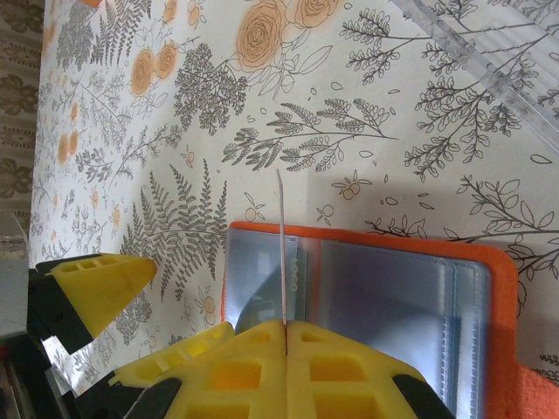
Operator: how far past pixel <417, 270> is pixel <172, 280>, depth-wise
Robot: Approximately 5.3 inches
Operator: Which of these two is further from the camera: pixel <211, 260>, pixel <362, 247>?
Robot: Pixel <211, 260>
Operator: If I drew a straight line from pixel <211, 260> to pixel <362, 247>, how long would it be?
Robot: Approximately 4.6 inches
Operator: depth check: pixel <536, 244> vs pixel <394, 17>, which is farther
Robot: Pixel <394, 17>
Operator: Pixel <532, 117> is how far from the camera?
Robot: Approximately 4.2 inches
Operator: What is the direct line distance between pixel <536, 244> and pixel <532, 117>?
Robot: Approximately 1.6 inches
